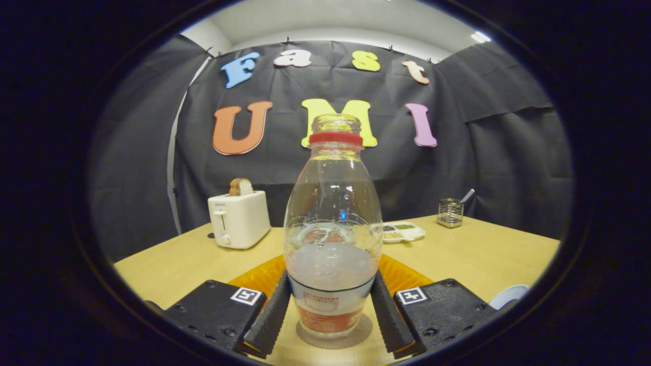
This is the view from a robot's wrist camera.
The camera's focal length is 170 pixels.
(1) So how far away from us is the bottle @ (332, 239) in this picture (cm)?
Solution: Close to 8.3 centimetres.
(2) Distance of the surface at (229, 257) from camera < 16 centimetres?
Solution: no
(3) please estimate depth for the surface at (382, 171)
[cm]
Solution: The camera is 70.1 centimetres from the surface at (382, 171).
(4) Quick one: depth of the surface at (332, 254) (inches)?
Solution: 3.2 inches.
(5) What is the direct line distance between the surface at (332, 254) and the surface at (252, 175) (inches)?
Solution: roughly 25.7 inches
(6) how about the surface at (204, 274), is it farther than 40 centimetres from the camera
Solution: no
